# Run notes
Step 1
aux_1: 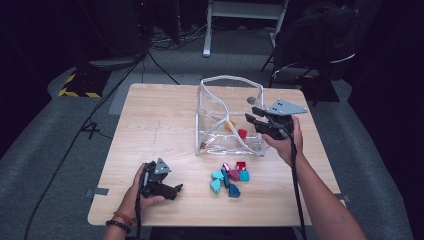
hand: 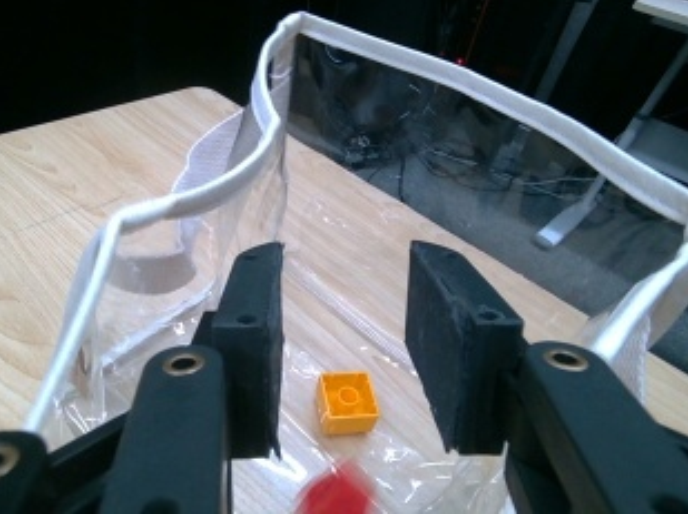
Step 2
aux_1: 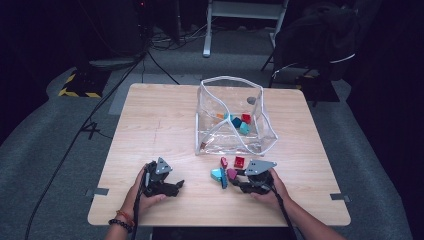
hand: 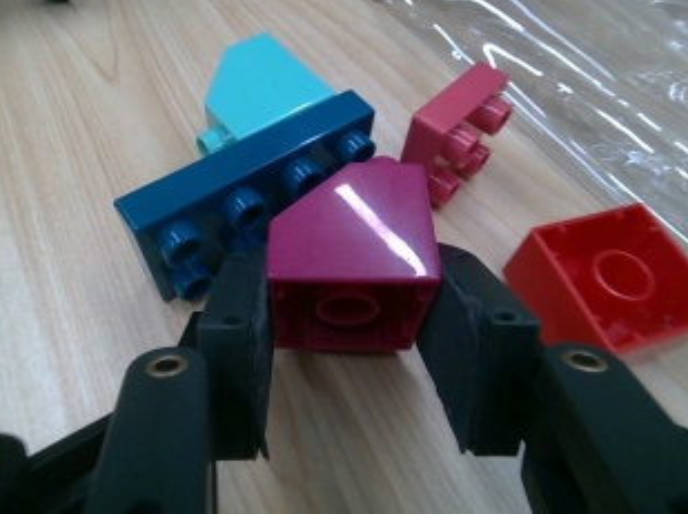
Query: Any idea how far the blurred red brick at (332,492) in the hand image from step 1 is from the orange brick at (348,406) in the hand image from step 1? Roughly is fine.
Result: 5 centimetres
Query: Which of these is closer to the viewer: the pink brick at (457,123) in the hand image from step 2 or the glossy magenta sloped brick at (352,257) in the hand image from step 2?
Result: The glossy magenta sloped brick
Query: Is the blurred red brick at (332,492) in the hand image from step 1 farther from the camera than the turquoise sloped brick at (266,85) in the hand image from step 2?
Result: Yes
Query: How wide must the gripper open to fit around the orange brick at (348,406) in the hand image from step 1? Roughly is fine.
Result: 4 centimetres
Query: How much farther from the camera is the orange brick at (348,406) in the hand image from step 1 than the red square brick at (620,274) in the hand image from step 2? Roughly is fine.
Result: 18 centimetres
